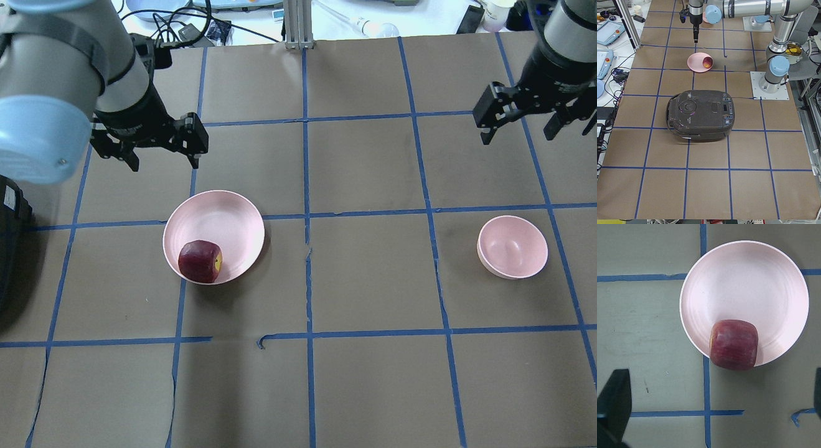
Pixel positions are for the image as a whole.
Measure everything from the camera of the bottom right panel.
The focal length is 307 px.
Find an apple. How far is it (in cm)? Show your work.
Position in the image: (734, 345)
Edges: (733, 319), (733, 369)
Apparent size = 369 − 319 = 50 px
Physical size ≈ 7.2 cm
Distance from the camera = focal length × physical size / apparent size = 307 × 7.2 / 50 = 44.2 cm
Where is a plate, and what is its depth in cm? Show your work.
Position in the image: (747, 287)
Edges: (681, 290), (807, 312)
Apparent size = √((807 − 681)² + (312 − 290)²) = 128 px
Physical size ≈ 19.5 cm
Distance from the camera = focal length × physical size / apparent size = 307 × 19.5 / 128 = 46.8 cm
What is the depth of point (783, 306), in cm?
48.6
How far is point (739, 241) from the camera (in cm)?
45.3
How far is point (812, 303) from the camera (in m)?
0.489
